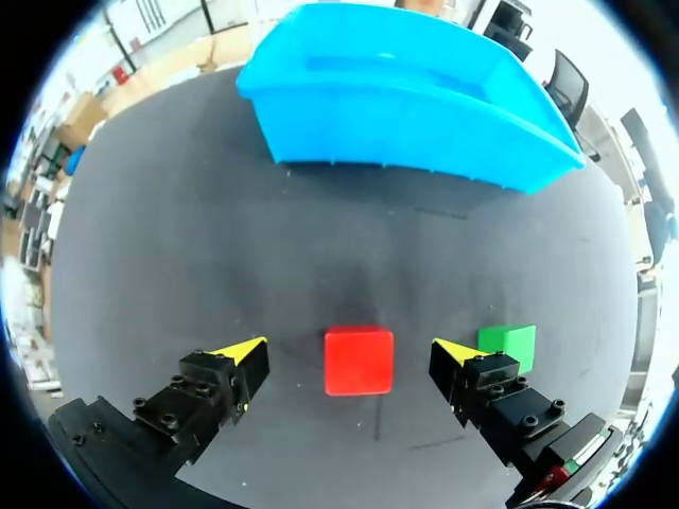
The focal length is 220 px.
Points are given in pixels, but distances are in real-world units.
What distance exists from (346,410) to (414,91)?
0.552 ft

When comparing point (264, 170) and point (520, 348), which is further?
point (264, 170)

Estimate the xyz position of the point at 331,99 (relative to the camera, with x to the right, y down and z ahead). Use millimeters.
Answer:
(-8, -73, 83)

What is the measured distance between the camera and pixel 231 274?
4.67 inches

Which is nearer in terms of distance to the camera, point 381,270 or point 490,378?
point 490,378

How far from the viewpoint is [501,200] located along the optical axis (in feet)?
0.481

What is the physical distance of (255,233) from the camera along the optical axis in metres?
0.124

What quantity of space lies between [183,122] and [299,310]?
0.675 ft

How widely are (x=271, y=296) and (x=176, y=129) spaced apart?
0.184 m

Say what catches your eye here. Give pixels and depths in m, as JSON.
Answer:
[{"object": "blue plastic box", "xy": [403, 89], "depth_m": 0.074}, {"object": "green cube", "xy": [509, 341], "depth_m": 0.097}, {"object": "red cube", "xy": [360, 362], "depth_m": 0.089}]

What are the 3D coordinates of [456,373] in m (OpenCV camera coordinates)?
(0.041, 0.044, 0.070)

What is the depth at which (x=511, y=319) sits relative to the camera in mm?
129

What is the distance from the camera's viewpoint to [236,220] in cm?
12.5

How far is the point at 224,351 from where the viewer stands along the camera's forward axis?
0.081 m

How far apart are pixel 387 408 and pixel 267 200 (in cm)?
14.6

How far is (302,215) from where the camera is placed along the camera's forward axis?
0.129m

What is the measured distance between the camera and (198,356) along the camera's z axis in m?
0.068
